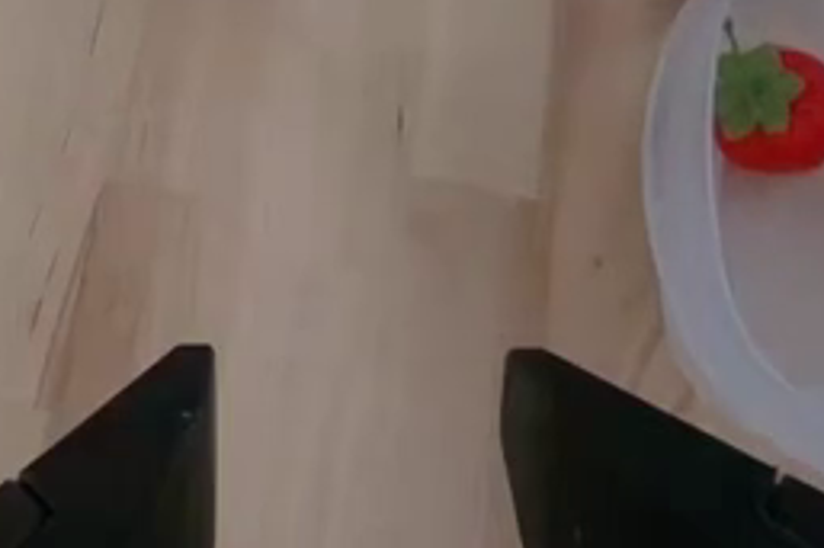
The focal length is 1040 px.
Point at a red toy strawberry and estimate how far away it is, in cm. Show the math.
Location: (783, 107)
Edges: (768, 170), (792, 48)
Span in the image = √((792 − 768)² + (170 − 48)²) = 124 px
Physical span ≈ 3.9 cm
Distance from the camera = focal length × physical span ÷ span in the image = 1040 × 3.9 ÷ 124 = 32.7 cm
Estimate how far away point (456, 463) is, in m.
0.298
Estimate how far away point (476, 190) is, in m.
0.331
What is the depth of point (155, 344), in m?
0.303
